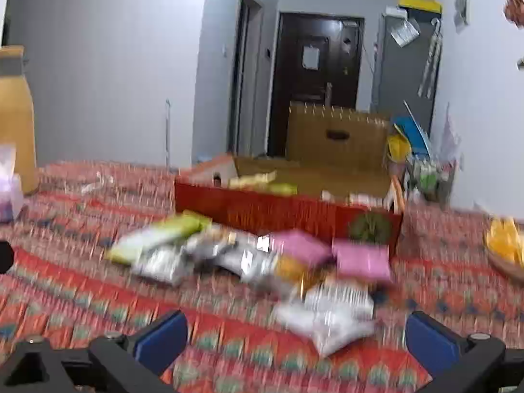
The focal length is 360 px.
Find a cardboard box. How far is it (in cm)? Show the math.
Location: (255, 211)
Edge pixels: (175, 180), (402, 215)
Apparent size = √((402 − 175)² + (215 − 180)²) = 230 px
True size ≈ 31.0 cm
Distance = focal length × true size / apparent size = 360 × 31.0 / 230 = 48.5 cm
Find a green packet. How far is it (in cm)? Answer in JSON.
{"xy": [177, 227], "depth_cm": 44.6}
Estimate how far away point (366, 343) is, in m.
0.30
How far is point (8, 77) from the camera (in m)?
0.47
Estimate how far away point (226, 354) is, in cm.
26.7
